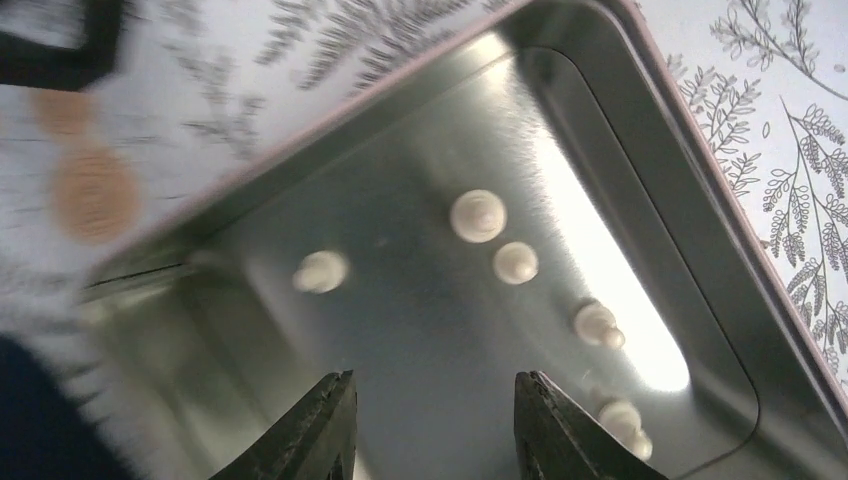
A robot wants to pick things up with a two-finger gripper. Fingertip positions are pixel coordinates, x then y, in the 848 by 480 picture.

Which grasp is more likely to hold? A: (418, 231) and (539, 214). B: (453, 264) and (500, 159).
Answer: A

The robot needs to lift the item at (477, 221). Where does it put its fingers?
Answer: [[435, 220], [520, 211]]

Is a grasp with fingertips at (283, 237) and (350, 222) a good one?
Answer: No

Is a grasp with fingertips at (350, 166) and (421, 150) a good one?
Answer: No

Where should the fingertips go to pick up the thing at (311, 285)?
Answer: [[304, 228], [348, 311]]

